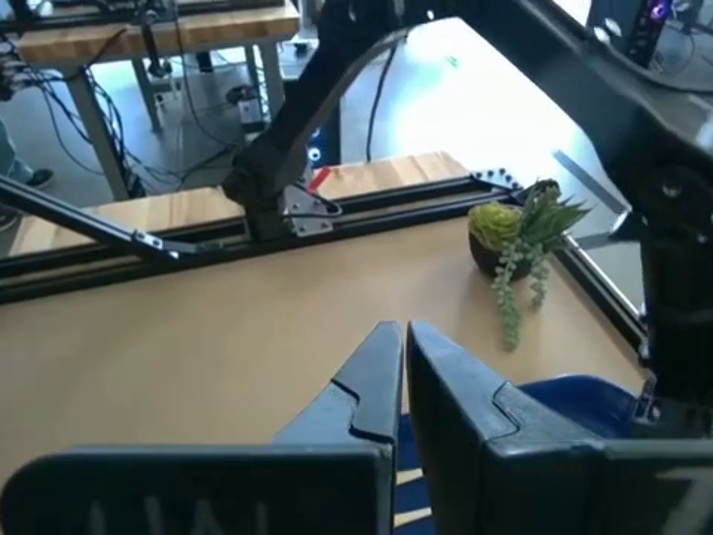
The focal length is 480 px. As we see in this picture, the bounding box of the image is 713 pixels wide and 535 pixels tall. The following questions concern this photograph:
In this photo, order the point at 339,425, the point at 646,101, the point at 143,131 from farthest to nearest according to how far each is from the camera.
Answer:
1. the point at 143,131
2. the point at 646,101
3. the point at 339,425

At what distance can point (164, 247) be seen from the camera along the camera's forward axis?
26.07 inches

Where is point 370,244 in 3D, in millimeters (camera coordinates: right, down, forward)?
(21, -34, 714)

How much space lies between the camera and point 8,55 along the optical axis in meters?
1.630

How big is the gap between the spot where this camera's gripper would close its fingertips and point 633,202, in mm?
279

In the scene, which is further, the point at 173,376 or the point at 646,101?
the point at 173,376

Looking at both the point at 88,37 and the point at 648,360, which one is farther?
the point at 88,37

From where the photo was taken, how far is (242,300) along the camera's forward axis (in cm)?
64.0

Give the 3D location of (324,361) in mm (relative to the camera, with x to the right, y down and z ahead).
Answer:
(-37, 109, 565)

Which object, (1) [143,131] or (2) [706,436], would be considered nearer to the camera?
(2) [706,436]

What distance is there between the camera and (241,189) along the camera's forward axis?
0.627 meters

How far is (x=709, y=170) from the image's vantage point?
0.933 feet

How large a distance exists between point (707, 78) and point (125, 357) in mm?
4190

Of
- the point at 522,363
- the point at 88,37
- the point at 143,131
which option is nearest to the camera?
the point at 522,363

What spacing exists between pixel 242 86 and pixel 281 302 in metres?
2.477

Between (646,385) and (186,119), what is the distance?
2.685m

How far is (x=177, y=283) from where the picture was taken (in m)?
0.667

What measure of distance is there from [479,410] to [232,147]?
2.464m

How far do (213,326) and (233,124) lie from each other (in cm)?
216.1

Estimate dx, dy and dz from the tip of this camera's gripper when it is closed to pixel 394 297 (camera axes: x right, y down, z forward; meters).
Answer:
(0.037, 0.021, 0.526)

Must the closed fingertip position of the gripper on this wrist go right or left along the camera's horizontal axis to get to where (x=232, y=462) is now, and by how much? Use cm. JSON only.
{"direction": "left", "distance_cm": 2.2}

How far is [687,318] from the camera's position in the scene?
1.112 feet

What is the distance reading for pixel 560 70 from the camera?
1.005 feet

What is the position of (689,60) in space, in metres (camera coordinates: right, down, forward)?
(2.534, -1.575, 3.597)

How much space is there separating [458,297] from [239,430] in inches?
12.25

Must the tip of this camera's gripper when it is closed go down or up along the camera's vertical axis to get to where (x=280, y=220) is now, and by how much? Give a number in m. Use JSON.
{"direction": "up", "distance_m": 0.084}

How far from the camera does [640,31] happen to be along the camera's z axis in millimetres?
3490
